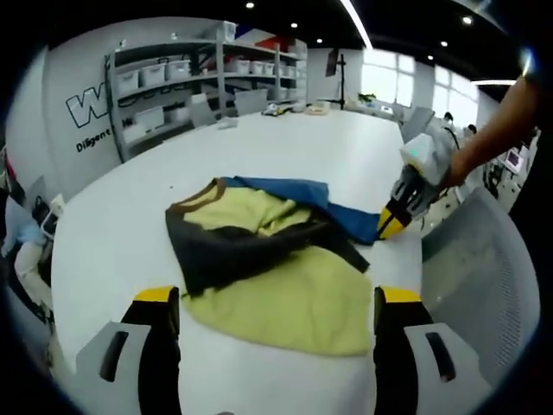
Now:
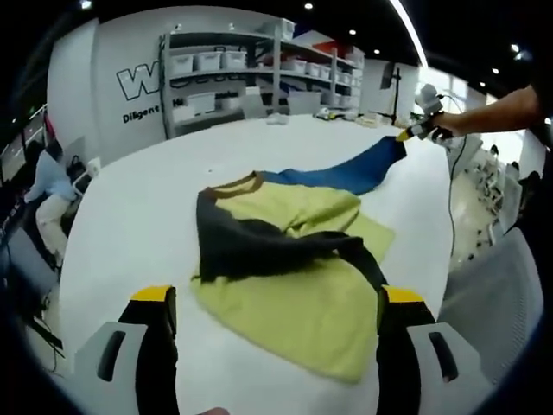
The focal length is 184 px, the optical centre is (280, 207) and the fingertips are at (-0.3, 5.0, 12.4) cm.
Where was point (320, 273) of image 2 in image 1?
[298, 264]
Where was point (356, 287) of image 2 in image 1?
[336, 269]
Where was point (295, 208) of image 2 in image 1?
[261, 208]
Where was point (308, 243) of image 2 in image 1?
[281, 238]
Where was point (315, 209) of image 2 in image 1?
[280, 205]
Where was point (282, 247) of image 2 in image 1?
[258, 247]
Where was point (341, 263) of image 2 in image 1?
[316, 250]
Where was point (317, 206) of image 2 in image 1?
[281, 202]
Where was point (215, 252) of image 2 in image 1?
[195, 266]
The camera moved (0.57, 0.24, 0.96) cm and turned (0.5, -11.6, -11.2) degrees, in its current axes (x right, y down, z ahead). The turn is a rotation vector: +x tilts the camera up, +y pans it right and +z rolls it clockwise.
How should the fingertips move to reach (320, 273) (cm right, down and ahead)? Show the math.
Match in image 1: (298, 264)
Lens distortion: small
Without the rotation = (298, 264) rotated by (-0.5, 11.6, 11.2) degrees = (324, 274)
Parallax in x = 324 - 320 = 4 px, too small to triangulate
Depth by eye ≈ 22.5 cm
Right of the camera ≈ 5.2 cm
Down from the camera ≈ 8.7 cm
From the fingertips = (right, down, depth) - fingertips = (5.2, 8.7, 22.5) - (-0.3, 5.0, 12.4) = (5.5, 3.7, 10.1) cm
Between the fingers? no
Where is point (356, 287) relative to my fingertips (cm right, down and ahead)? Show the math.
Match in image 1: (336, 269)
Lens distortion: too large to triangulate
Depth by eye ≈ 19.6 cm
Right of the camera ≈ 9.3 cm
Down from the camera ≈ 9.8 cm
From the fingertips = (right, down, depth) - fingertips = (9.3, 9.8, 19.6) - (-0.3, 5.0, 12.4) = (9.6, 4.8, 7.2) cm
Between the fingers? no
